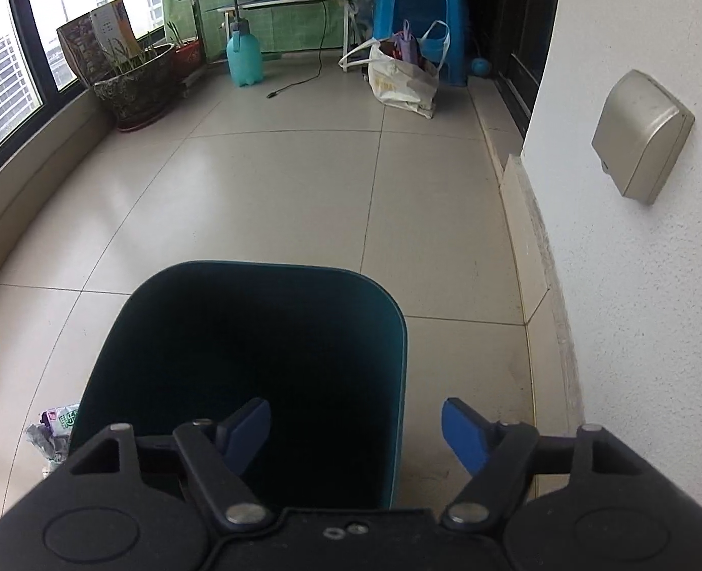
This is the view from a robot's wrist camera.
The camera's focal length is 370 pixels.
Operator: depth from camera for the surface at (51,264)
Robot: Its depth is about 28.0 in.
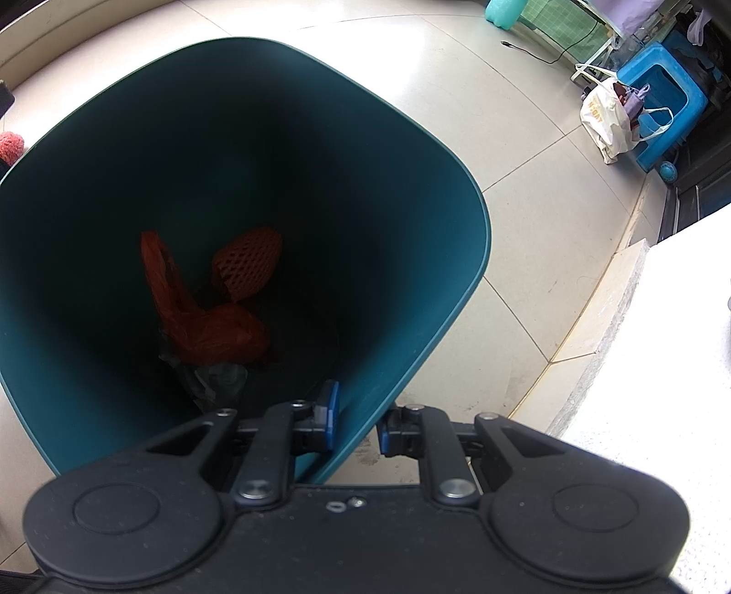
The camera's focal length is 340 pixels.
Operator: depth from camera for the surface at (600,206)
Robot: Its depth is about 24.7 in.
